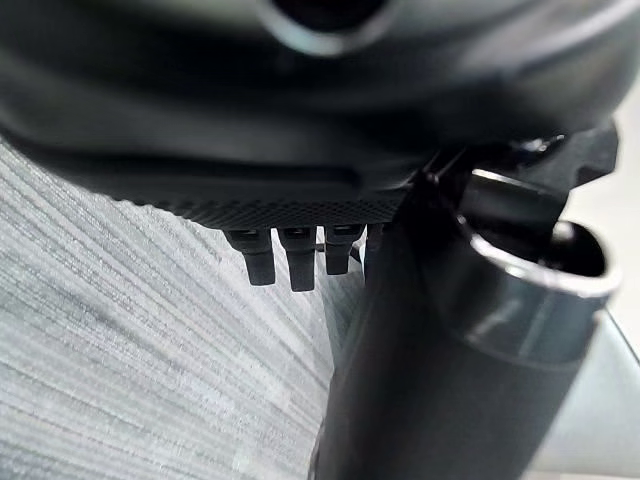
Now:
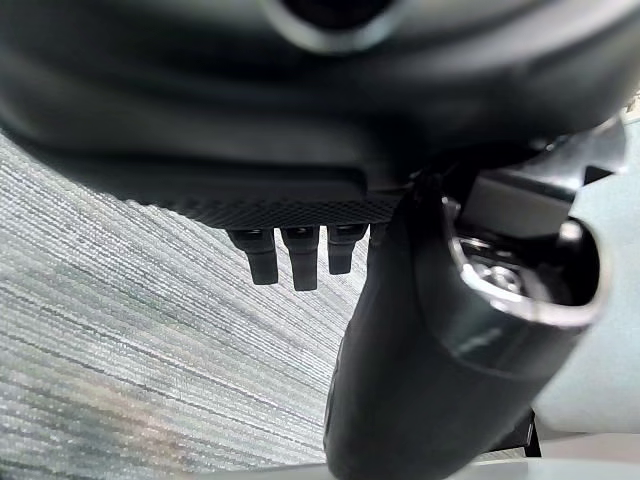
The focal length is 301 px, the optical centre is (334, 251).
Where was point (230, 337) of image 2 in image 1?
[102, 355]
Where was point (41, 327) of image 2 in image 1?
out of view
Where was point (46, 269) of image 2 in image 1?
out of view
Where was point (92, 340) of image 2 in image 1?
out of view
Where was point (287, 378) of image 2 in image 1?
[159, 399]
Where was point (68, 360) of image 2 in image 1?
out of view
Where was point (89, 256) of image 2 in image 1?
out of view
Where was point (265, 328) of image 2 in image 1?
[144, 348]
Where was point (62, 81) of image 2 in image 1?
on the gripper
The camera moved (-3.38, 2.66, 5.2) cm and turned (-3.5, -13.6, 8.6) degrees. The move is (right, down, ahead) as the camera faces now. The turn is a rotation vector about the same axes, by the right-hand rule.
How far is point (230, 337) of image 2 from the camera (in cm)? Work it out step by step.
Same point in image 1: (102, 355)
Lens distortion: small
With the camera's turn undone = (102, 355) rotated by (3.5, 13.6, -8.6) degrees = (216, 347)
Disparity in x = 216 - 230 = -14 px
Pixels from centre = 216 - 334 = -118 px
Depth = (focal length × move right - pixels from centre × move ahead) / disparity = (301 × (-3.38) - (-118) × 5.2) / (-14) = (-1017.38 - (-613.6)) / (-14) = -403.78 / (-14) = 28.8 cm
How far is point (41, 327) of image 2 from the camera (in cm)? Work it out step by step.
Same point in image 1: out of view, so can't triangulate
Depth by eye ≈ 19.4 cm
